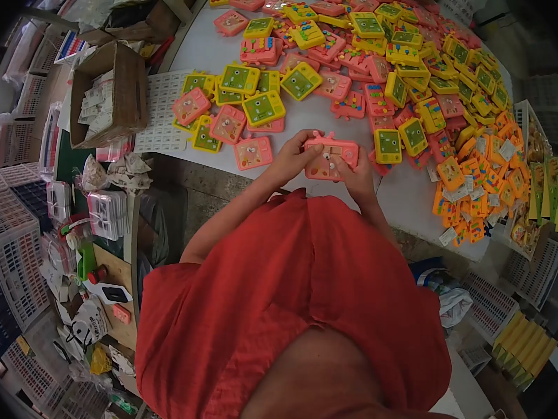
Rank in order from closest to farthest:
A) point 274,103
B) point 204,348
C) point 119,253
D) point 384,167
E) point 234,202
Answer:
point 204,348 → point 234,202 → point 274,103 → point 384,167 → point 119,253

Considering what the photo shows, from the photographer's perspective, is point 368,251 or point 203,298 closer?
point 203,298

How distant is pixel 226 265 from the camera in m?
0.23

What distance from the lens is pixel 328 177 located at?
42.6 cm

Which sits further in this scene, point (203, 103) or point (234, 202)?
point (203, 103)

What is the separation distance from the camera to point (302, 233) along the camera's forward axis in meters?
0.27

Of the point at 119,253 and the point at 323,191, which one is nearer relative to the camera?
the point at 323,191

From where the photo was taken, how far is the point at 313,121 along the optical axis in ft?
1.95

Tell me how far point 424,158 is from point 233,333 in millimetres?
726

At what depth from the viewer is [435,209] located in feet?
1.93

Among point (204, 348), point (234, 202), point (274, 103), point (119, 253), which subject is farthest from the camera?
point (119, 253)

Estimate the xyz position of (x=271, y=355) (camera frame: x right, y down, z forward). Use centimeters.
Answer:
(-0.6, 11.8, 14.4)

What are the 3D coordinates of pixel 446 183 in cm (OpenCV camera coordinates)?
(57.2, -9.4, 56.0)

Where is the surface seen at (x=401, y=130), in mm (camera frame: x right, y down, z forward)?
(363, -236, 528)

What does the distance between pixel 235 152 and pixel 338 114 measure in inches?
12.73

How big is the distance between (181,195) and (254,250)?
1.31 metres

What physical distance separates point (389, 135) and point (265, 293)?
0.57 meters

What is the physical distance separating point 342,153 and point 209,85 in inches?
17.96

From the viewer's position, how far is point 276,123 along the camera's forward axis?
1.884 feet

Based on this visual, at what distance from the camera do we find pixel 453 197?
22.07 inches

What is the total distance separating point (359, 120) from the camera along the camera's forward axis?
58.0 cm

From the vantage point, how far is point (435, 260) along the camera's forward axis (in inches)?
52.34

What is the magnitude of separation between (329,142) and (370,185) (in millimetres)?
116
